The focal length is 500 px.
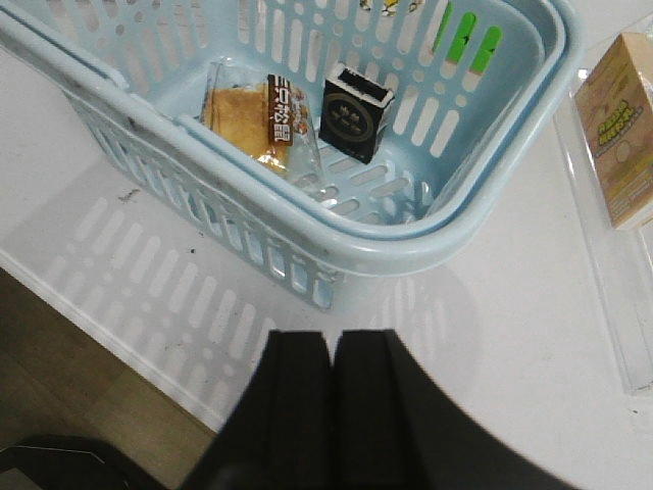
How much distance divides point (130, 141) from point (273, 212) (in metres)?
0.155

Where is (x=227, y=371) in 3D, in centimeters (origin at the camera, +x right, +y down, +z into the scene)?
(-7.0, 10.0, 36.4)

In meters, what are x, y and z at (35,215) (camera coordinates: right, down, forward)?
(-0.231, -0.014, 0.406)

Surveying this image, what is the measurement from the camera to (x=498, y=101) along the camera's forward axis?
13.66 inches

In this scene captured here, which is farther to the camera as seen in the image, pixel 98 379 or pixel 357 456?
pixel 98 379

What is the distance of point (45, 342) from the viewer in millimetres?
1160

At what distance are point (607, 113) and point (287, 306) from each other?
1.099ft

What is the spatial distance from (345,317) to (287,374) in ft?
0.975

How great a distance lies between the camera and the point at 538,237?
0.440 meters

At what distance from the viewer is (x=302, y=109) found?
0.421 m

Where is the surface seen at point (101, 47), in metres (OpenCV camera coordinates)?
(-0.163, -0.137, 0.374)

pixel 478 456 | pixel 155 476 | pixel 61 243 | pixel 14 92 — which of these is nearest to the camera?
pixel 478 456

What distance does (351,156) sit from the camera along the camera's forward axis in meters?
0.453

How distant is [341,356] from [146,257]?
0.326 m

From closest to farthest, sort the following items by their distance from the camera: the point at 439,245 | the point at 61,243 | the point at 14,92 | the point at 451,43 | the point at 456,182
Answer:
the point at 439,245 → the point at 456,182 → the point at 451,43 → the point at 61,243 → the point at 14,92

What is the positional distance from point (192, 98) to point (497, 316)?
1.080ft

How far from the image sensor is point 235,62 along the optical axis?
491 millimetres

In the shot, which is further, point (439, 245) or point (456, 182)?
point (456, 182)

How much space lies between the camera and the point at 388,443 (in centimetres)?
7.8

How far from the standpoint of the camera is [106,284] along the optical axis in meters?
0.386

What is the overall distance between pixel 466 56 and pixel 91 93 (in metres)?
0.244

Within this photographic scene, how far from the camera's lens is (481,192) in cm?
23.0
